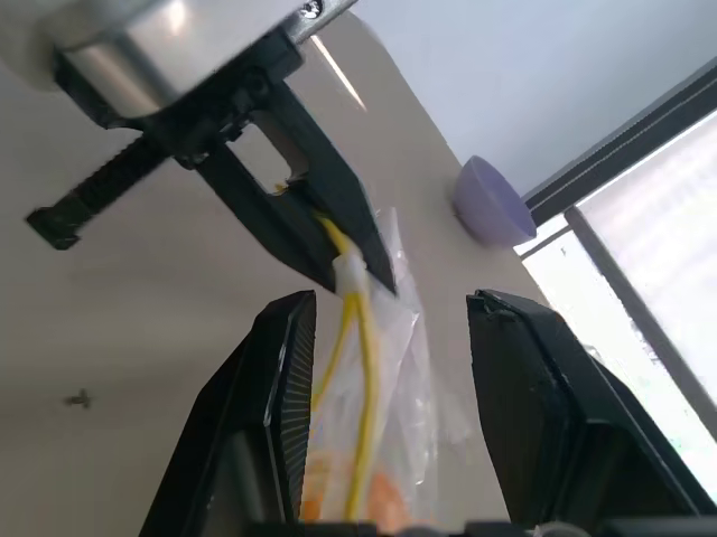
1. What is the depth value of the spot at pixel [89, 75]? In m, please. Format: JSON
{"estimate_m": 0.090}
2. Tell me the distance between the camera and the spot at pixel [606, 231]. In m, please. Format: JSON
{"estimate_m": 0.839}
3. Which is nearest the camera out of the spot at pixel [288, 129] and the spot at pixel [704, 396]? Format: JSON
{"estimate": "spot at pixel [288, 129]"}
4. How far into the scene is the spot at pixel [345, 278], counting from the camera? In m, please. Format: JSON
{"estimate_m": 0.127}
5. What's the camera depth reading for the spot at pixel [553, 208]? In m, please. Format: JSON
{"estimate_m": 0.835}
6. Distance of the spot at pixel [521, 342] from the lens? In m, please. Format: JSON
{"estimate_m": 0.071}
